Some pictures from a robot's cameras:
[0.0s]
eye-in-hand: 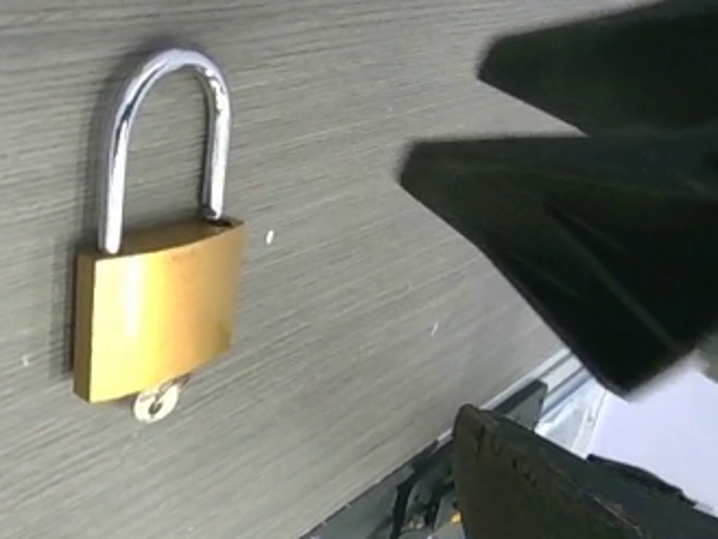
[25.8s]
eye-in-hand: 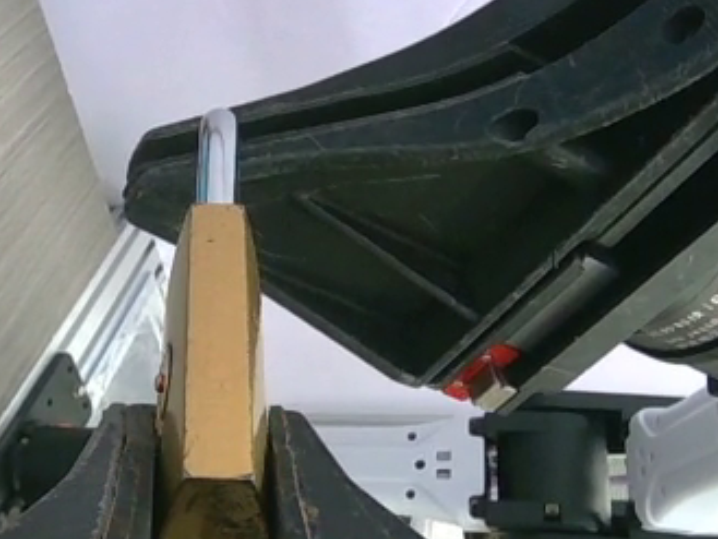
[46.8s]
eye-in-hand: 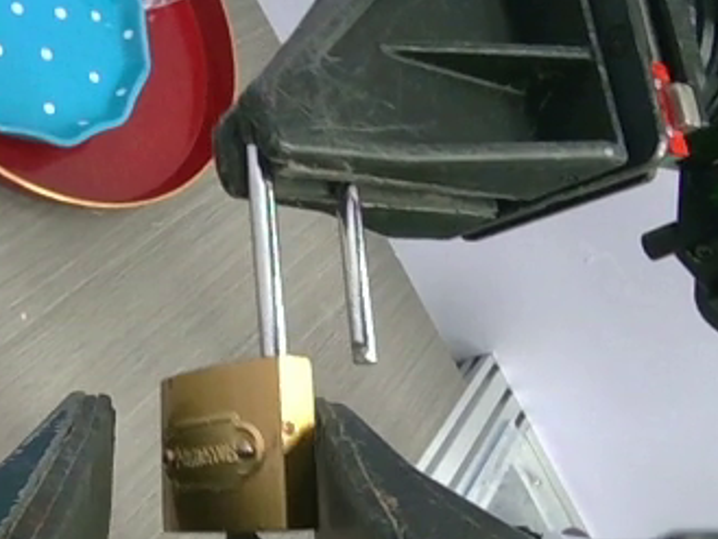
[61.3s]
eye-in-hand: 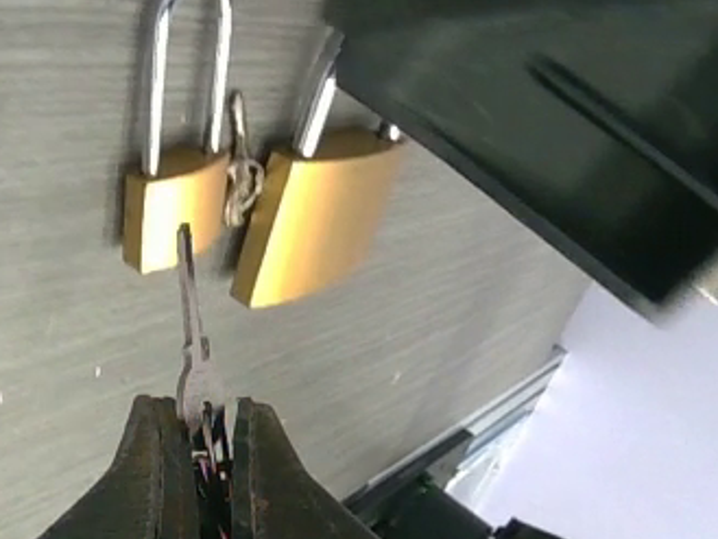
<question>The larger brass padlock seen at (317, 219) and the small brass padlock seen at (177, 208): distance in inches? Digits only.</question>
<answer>2.4</answer>
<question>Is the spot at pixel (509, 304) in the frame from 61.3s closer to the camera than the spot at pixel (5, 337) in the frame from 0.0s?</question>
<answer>No.</answer>
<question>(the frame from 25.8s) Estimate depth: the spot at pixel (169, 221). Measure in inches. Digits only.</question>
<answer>7.2</answer>
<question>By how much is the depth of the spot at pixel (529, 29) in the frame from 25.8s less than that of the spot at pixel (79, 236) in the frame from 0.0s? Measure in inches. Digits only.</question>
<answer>3.1</answer>
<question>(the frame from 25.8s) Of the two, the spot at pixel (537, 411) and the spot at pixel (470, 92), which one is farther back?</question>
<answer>spot at pixel (537, 411)</answer>
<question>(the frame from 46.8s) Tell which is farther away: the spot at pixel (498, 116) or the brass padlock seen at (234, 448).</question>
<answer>spot at pixel (498, 116)</answer>
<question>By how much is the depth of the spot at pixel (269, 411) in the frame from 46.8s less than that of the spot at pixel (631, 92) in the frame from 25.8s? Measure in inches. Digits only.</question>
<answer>1.1</answer>
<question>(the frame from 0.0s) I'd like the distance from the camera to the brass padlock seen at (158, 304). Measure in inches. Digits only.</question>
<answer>10.7</answer>
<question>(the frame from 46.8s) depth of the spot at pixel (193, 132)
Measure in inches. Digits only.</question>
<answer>25.0</answer>
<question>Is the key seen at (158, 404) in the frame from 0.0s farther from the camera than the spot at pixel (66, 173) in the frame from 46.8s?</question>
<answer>No.</answer>
